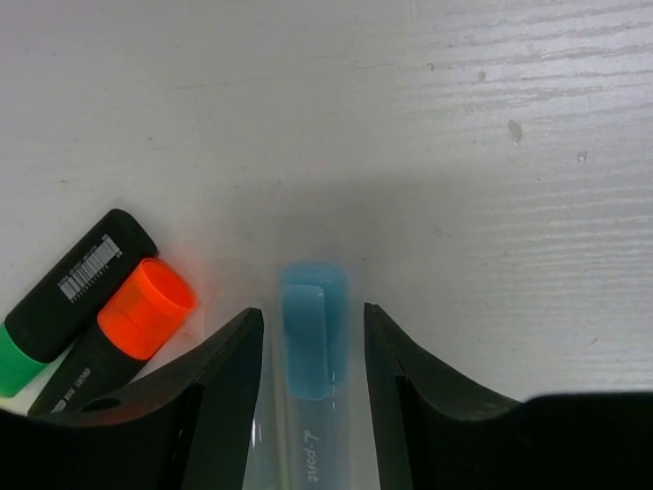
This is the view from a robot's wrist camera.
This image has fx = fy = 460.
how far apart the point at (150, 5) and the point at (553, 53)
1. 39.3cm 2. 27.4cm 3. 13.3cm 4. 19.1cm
3
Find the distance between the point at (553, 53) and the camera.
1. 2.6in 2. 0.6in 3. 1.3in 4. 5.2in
4
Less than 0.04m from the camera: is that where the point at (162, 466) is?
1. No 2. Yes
1
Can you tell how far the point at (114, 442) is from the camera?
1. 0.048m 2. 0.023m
1
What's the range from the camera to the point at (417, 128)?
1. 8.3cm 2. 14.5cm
2
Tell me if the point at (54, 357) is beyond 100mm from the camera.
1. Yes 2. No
1
